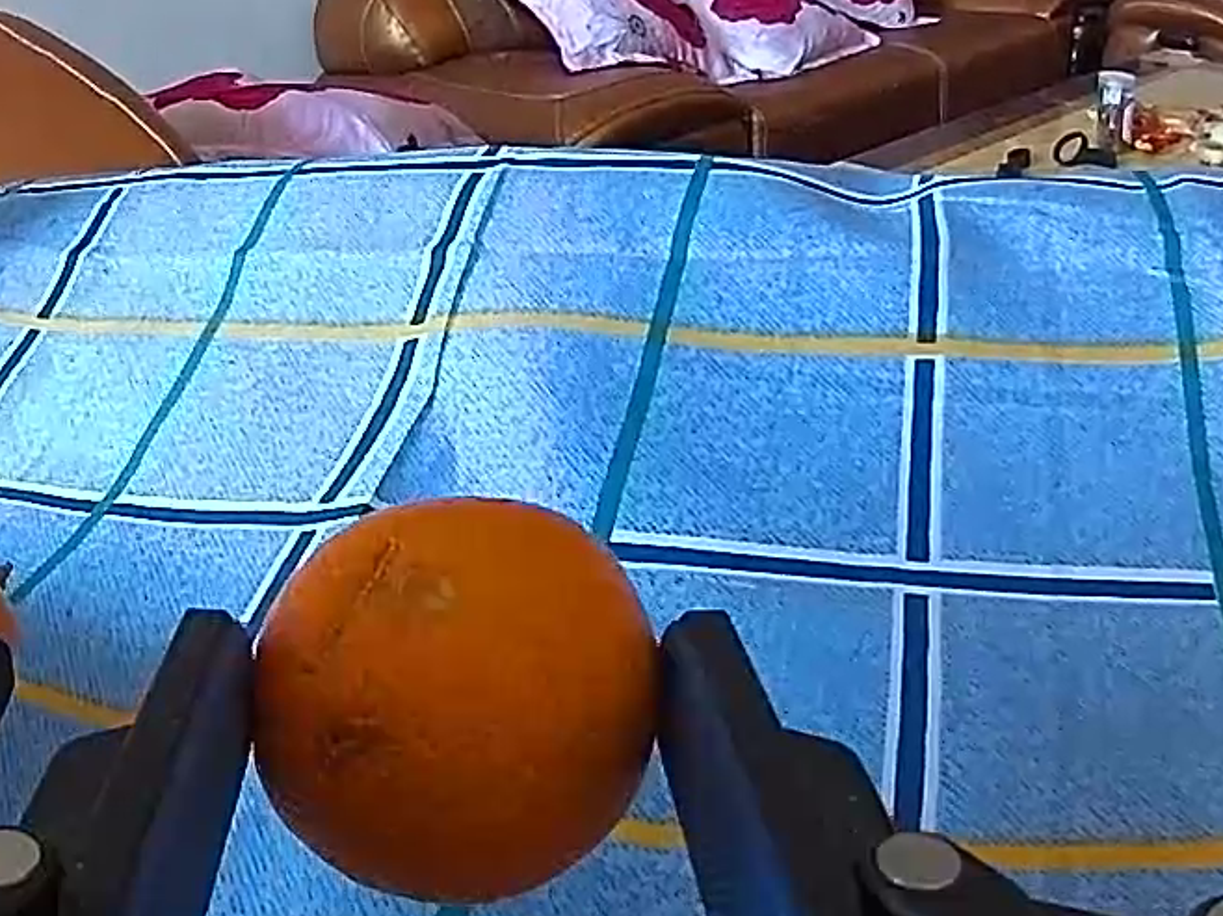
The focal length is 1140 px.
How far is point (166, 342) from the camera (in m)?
0.388
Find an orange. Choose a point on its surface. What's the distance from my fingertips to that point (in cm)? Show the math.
Where the fingertips would meet: pixel (456, 657), depth ≈ 12.9 cm
Orange: pixel (458, 669), depth ≈ 10.8 cm
Ahead = object depth - fingertip depth = 10.8 - 12.9 = -2.1 cm
Right of the fingertips ≈ 0.0 cm
Down from the fingertips ≈ -0.5 cm
Total distance = √(ahead² + right² + down²) = √((-2.1)² + 0.0² + (-0.5)²) = 2.2 cm
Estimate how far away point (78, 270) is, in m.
0.425
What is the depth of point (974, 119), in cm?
245.3
